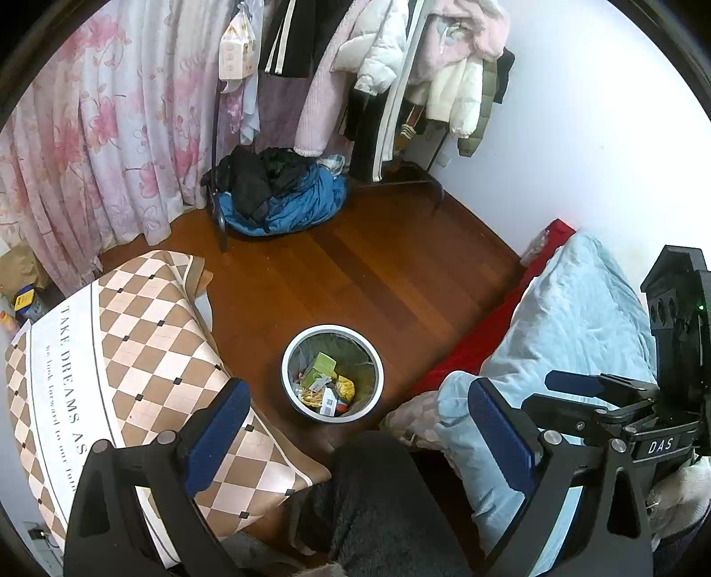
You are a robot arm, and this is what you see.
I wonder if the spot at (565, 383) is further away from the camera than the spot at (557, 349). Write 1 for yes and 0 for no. 0
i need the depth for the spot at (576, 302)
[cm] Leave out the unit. 58.7
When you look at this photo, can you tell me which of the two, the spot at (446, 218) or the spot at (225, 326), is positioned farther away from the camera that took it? spot at (446, 218)
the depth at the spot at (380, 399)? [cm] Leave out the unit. 91.2
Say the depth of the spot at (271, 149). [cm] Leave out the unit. 107.8
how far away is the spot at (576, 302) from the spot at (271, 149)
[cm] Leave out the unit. 133.2
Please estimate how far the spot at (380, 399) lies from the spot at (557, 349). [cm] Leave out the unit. 63.6
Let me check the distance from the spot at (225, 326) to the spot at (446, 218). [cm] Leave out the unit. 150.3
